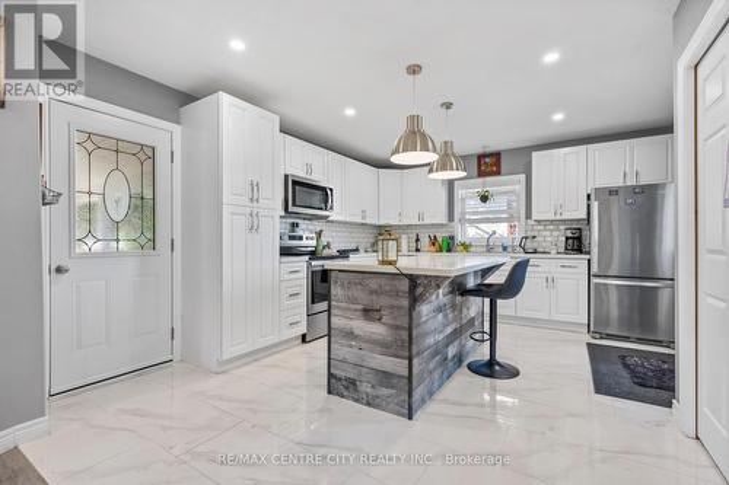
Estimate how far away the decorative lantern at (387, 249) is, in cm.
223.6
